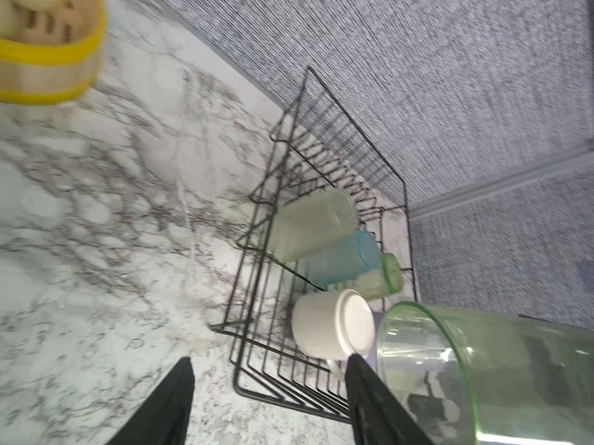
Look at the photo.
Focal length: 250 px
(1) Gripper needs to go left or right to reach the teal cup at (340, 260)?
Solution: right
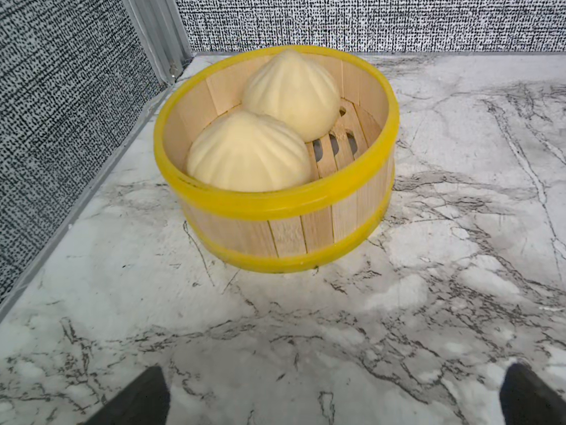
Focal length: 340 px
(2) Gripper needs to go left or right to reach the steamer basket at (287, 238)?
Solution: left
